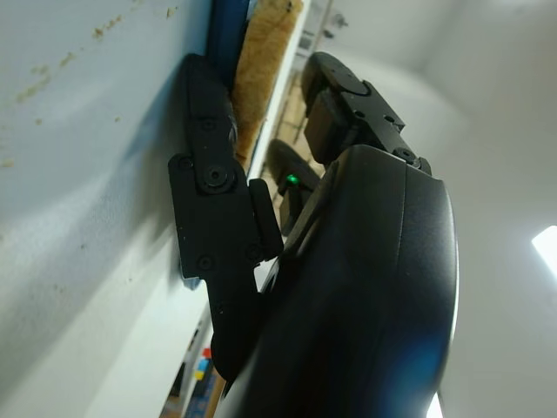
foreground pick, point 77,112 vs point 231,188 - point 77,112
point 55,161 / point 231,188 distance - 4.3 cm
closer to camera (point 147,155 vs point 224,358) - point 224,358
